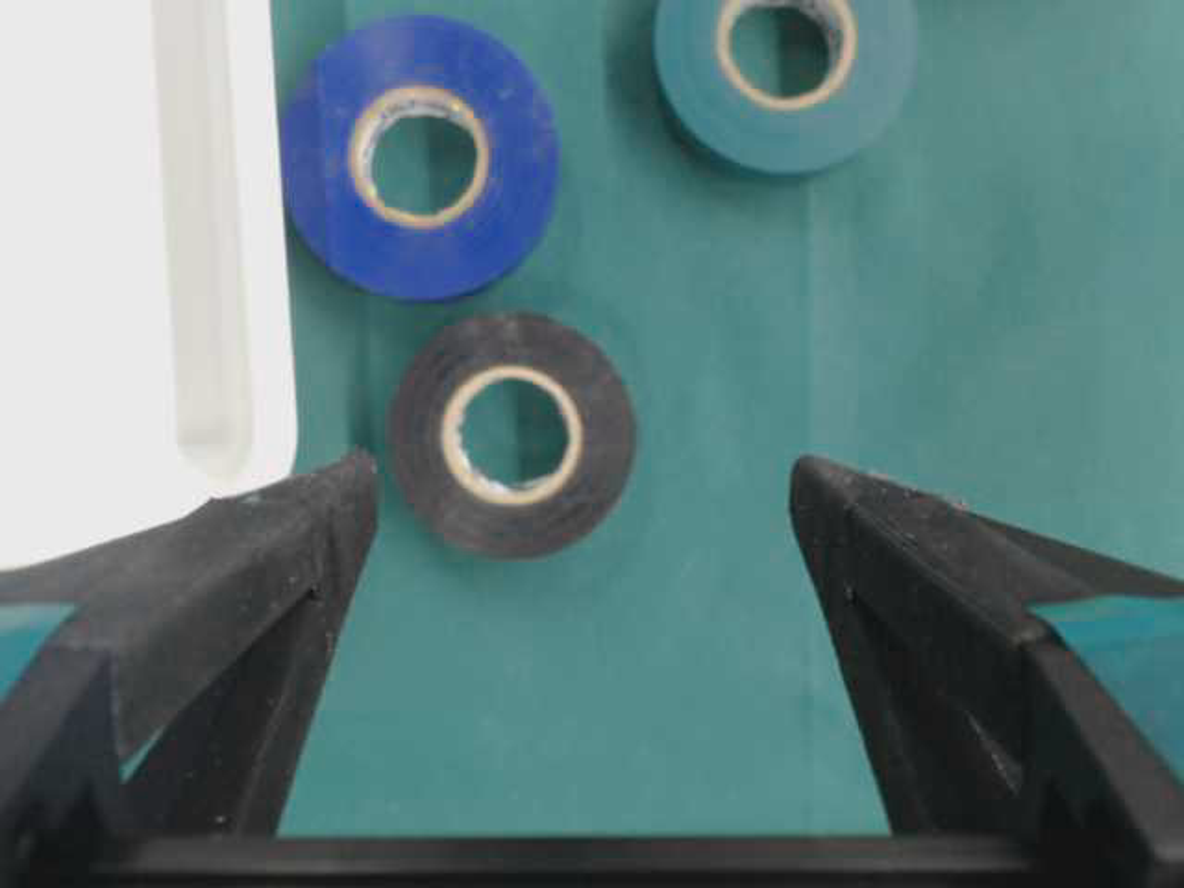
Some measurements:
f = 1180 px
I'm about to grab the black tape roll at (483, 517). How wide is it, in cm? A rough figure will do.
7 cm
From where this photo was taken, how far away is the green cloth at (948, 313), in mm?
335 mm
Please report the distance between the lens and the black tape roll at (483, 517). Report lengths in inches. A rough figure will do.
12 in
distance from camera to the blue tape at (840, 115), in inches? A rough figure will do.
12 in
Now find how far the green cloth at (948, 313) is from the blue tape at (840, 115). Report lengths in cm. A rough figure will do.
6 cm
